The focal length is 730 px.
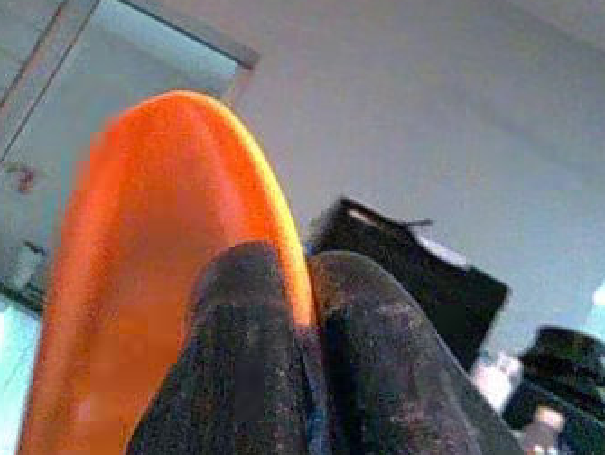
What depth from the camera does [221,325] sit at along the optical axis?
7.0 centimetres

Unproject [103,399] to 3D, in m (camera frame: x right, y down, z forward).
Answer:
(-0.048, 0.041, 0.173)

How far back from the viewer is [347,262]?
0.288 feet

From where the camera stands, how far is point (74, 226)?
0.611ft

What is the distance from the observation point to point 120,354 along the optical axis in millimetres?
173

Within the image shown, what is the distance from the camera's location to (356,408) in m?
0.066

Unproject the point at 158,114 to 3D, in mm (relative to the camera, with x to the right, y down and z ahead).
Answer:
(-33, -26, 163)

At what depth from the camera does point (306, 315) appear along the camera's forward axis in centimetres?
8.2

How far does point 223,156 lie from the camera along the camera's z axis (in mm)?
119

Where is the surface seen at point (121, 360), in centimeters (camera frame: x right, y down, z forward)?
(-4.3, 3.2, 17.2)

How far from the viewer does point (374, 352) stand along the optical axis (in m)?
0.070

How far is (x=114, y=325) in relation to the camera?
0.577 feet
